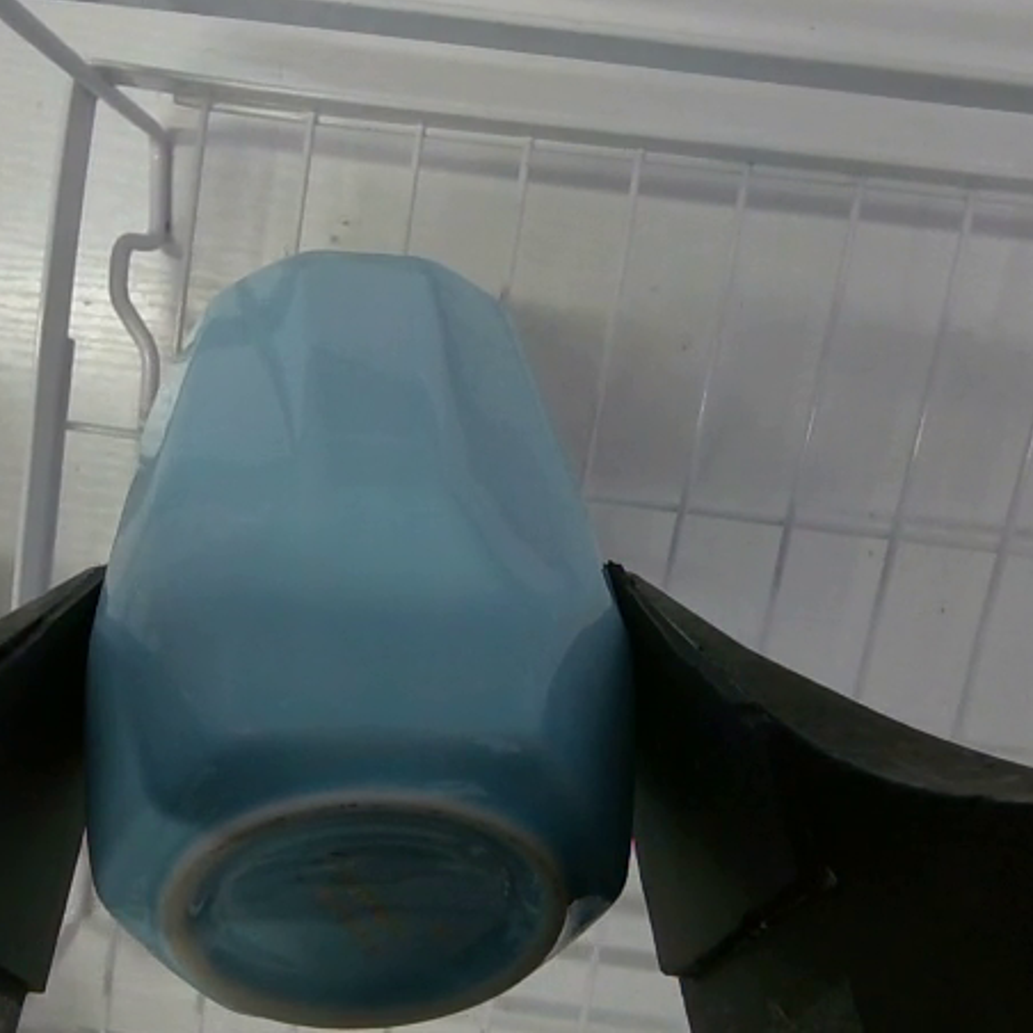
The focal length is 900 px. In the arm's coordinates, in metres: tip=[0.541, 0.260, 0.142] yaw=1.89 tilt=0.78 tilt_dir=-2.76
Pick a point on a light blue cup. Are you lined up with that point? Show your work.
Light blue cup: pixel (362, 794)
Spot straight below the gripper: (361, 590)
Error right in the image ≈ 0.006 m
Error up in the image ≈ -0.006 m
Image right, in the arm's axes = (cos(yaw), sin(yaw)) = (cos(1.89), sin(1.89)) = (-0.314, 0.949)
Image up, in the arm's axes = (-sin(yaw), cos(yaw)) = (-0.949, -0.314)
Move = error right × image right + error up × image up = 0.006 × (-0.314, 0.949) + (-0.006) × (-0.949, -0.314) = (0.004, 0.008) m
Target = tip + move = (0.541, 0.260) + (0.004, 0.008) = (0.545, 0.268) m
Length of the move = √(0.004² + 0.008²) = 0.009 m
Lined up (within 0.02 m)? 0.009 < 0.02, so yes
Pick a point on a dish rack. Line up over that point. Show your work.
Dish rack: pixel (819, 364)
Spot straight below the gripper: (361, 590)
Error right in the image ≈ 0.119 m
Error up in the image ≈ 0.041 m
Image right, in the arm's axes = (cos(yaw), sin(yaw)) = (cos(1.89), sin(1.89)) = (-0.314, 0.949)
Image up, in the arm's axes = (-sin(yaw), cos(yaw)) = (-0.949, -0.314)
Move = error right × image right + error up × image up = 0.119 × (-0.314, 0.949) + 0.041 × (-0.949, -0.314) = (-0.076, 0.100) m
Target = tip + move = (0.541, 0.260) + (-0.076, 0.100) = (0.465, 0.360) m
Length of the move = √((-0.076)² + 0.100²) = 0.126 m
Lined up before the move (within 0.02 m)? 0.126 ≥ 0.02, so no
